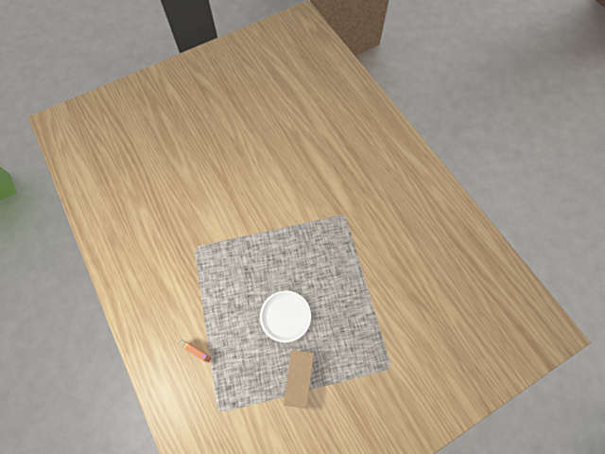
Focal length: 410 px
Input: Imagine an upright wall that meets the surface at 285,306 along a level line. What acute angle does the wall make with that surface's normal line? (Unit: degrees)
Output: 0
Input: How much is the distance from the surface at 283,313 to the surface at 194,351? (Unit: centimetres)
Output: 23
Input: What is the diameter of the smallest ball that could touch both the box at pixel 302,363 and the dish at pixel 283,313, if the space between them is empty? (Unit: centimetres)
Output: 2
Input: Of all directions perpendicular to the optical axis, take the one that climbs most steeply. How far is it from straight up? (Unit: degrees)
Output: 67
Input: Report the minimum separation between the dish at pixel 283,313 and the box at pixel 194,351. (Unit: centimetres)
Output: 14
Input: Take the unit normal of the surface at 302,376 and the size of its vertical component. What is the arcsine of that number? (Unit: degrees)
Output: 90
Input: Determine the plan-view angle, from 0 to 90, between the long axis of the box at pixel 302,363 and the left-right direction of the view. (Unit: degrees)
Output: 82
